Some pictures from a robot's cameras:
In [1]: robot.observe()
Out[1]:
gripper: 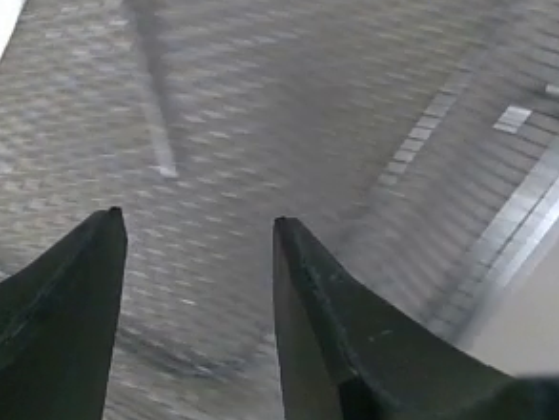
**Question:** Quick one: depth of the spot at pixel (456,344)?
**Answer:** About 215 mm from the camera.

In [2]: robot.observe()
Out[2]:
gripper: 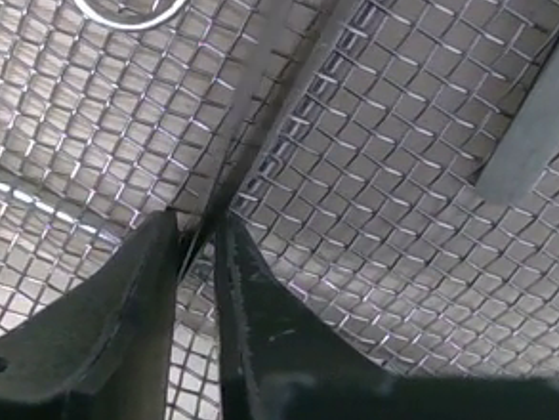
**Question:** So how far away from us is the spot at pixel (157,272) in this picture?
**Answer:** About 119 mm.

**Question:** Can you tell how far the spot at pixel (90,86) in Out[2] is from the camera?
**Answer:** Close to 140 mm.

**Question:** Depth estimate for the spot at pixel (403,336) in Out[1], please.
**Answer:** Roughly 89 mm from the viewpoint.

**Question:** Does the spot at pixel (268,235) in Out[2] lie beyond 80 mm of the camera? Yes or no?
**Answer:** yes

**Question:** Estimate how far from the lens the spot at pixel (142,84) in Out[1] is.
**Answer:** I'd say 245 mm.

